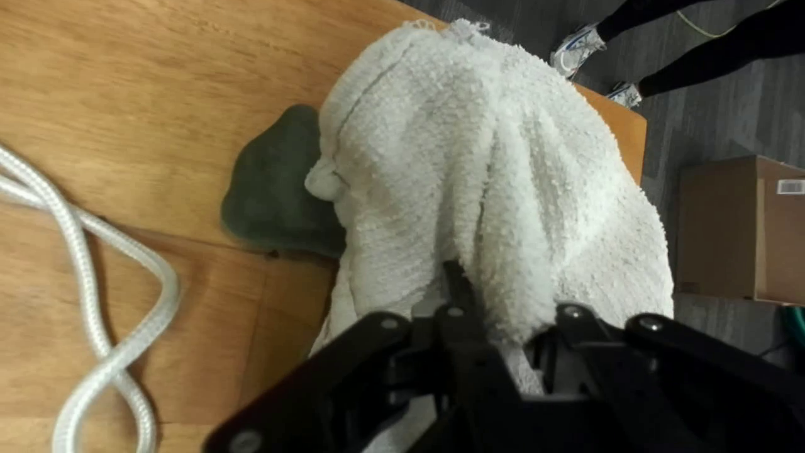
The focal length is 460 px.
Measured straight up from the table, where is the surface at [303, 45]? It's 0.0 centimetres up.
